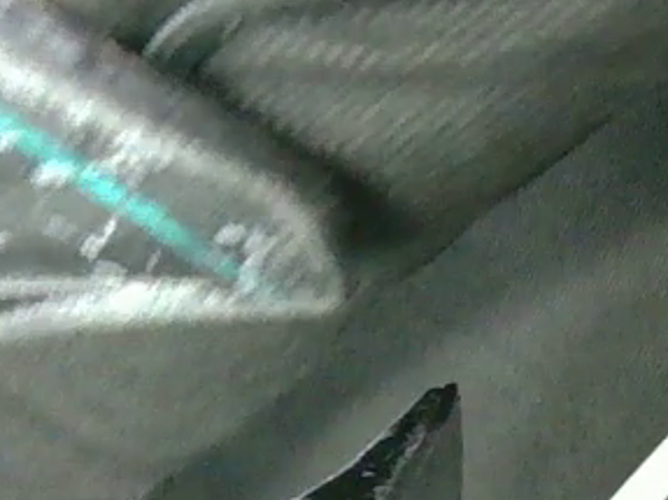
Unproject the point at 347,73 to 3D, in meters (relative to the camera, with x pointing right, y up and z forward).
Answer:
(0.002, 0.015, 0.089)

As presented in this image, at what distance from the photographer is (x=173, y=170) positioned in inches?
3.49

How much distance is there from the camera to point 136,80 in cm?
8.8

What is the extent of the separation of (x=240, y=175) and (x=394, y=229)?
0.017 meters

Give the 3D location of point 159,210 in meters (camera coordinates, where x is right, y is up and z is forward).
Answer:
(-0.014, 0.003, 0.092)

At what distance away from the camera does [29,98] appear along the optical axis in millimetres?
87

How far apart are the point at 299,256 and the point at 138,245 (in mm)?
14

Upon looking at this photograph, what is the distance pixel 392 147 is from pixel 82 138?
0.025m

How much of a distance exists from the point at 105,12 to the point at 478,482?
0.197 m

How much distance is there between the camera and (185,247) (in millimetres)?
94

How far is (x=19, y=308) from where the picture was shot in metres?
0.107

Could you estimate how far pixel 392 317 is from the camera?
295 millimetres

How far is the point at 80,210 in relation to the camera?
0.095 meters

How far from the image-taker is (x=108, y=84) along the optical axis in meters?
0.087

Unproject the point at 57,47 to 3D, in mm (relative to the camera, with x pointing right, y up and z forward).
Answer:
(-21, 16, 88)

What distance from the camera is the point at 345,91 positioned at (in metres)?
0.090
